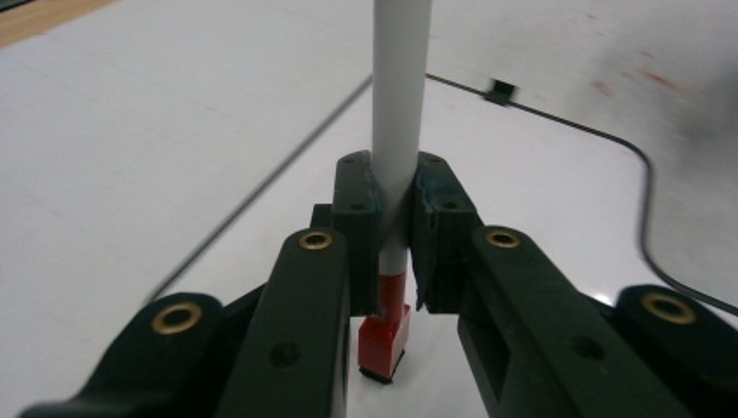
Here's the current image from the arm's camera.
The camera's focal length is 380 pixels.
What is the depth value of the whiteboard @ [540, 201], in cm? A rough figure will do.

I'd say 17 cm.

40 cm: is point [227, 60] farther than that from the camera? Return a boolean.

false

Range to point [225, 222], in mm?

I'd estimate 162 mm.

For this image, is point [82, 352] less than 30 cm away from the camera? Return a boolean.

true

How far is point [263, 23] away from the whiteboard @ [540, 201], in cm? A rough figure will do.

Just about 23 cm.

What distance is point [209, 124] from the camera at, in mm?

About 206 mm.

